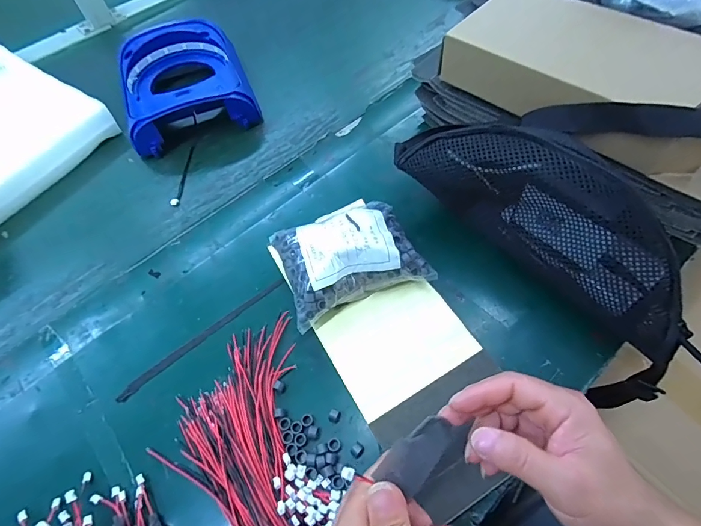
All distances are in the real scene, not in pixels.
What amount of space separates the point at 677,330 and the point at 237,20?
727 mm

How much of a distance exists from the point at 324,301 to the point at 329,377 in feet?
0.222

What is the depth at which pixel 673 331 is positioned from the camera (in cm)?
30.5

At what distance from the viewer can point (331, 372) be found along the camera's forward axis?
0.354 metres

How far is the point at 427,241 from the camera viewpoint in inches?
16.53

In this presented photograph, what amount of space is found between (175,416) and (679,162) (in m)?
0.484

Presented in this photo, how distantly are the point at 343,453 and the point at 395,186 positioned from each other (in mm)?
289

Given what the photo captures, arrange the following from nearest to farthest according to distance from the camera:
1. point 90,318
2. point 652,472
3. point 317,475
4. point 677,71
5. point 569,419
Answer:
point 569,419
point 317,475
point 677,71
point 90,318
point 652,472

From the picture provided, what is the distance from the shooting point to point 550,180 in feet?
1.040

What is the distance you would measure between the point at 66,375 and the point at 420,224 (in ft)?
1.254

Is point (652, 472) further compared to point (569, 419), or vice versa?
point (652, 472)

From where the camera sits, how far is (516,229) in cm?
35.9

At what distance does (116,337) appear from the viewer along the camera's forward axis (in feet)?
1.277

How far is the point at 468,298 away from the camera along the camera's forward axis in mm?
384

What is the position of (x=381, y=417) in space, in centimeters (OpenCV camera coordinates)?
(2.6, 13.0, 33.0)

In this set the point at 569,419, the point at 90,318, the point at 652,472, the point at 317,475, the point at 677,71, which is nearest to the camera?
the point at 569,419

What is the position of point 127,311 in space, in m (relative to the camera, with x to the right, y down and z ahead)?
(-0.228, 0.050, 0.403)

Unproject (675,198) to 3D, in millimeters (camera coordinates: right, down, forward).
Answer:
(291, -57, 352)

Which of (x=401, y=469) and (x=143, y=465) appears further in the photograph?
(x=143, y=465)

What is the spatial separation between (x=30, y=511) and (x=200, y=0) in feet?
2.475

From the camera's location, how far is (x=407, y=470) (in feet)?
0.778

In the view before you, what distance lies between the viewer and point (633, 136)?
335mm

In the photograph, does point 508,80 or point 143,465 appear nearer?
point 143,465
